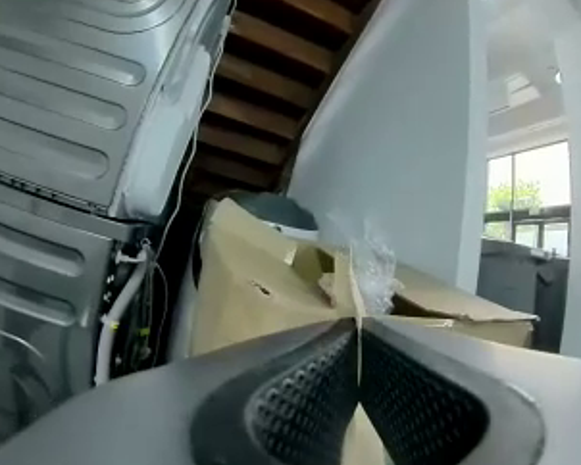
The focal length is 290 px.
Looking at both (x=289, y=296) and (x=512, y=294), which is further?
(x=512, y=294)

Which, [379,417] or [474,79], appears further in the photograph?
[474,79]

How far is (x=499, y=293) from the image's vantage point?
949 mm

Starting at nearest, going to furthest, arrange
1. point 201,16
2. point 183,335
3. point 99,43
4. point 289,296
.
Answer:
point 289,296, point 99,43, point 201,16, point 183,335

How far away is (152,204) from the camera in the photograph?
0.629 metres

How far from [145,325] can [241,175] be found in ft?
5.105

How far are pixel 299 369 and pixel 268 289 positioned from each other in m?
0.276

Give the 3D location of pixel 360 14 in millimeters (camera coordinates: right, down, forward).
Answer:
(359, -1231, 1320)

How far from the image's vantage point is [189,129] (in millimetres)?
790

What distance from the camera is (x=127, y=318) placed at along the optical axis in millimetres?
662

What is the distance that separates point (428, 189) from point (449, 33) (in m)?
0.665

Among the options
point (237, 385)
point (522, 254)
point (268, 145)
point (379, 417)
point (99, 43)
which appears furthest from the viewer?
point (268, 145)

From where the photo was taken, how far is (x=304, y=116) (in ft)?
6.122

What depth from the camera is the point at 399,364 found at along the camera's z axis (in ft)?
0.265

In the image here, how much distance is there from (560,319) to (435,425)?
1.772m

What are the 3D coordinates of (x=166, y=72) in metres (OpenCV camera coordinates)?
(-0.270, -0.321, 0.539)

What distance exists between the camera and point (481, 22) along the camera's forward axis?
2.560 ft

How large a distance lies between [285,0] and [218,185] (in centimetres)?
143.9

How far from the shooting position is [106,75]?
48.1 cm

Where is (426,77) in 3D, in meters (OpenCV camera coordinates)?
(0.535, -0.620, 0.973)

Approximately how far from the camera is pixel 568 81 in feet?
3.298

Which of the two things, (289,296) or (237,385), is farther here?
(289,296)

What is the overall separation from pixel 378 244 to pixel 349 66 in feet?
5.703
